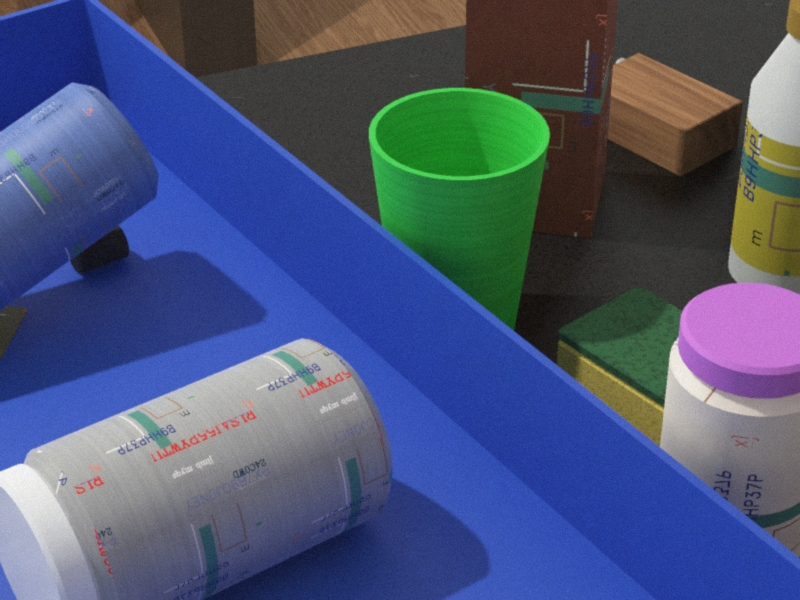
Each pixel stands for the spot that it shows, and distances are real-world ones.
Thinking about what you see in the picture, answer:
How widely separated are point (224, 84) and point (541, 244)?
0.833 ft

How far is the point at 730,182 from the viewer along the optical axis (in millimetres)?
976

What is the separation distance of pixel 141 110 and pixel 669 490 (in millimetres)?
439

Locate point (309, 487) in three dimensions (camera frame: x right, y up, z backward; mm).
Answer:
(-36, -74, -687)

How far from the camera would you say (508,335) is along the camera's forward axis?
2.421 feet

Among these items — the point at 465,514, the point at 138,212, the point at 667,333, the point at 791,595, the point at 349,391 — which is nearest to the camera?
the point at 791,595

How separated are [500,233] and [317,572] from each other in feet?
0.590

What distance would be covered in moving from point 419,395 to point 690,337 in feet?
0.598

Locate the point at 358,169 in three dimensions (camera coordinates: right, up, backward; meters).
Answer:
(-0.024, 0.074, -0.989)

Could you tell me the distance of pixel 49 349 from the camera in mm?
850

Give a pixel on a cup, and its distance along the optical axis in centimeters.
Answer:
(463, 210), 78.2 centimeters

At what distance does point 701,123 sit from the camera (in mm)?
970

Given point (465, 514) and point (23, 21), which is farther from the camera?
point (23, 21)

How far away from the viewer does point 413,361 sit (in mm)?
817

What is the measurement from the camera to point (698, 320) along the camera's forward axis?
680 millimetres

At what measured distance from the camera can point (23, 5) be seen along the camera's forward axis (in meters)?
2.552

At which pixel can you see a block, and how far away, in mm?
(670, 115), 976 mm

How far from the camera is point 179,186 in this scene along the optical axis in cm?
97.0

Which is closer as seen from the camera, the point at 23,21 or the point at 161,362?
the point at 161,362
